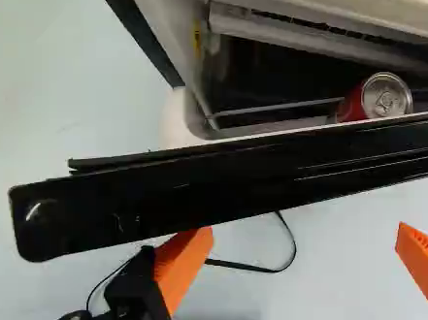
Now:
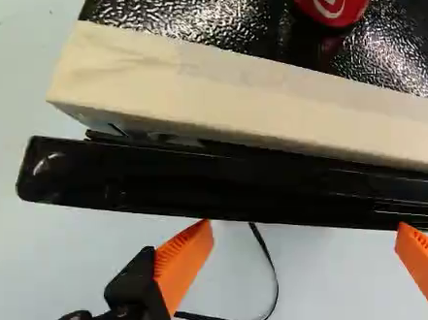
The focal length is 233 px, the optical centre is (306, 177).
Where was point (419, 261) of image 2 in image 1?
on the gripper
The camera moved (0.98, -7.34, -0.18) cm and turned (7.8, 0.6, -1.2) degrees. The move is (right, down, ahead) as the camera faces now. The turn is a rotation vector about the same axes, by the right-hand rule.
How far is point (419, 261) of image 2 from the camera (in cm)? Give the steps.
Same point in image 1: it moves with the camera, so can't triangulate
Estimated depth ≈ 14.8 cm
